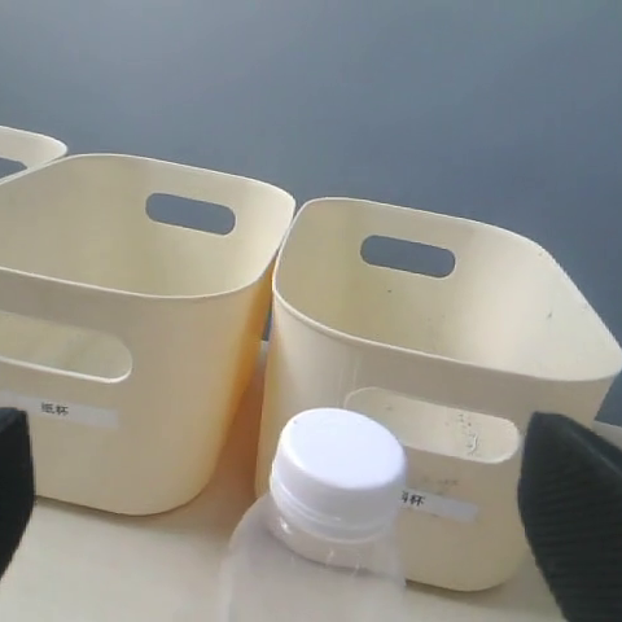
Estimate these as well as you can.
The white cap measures 4 centimeters across.
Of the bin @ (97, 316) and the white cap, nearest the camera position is the white cap.
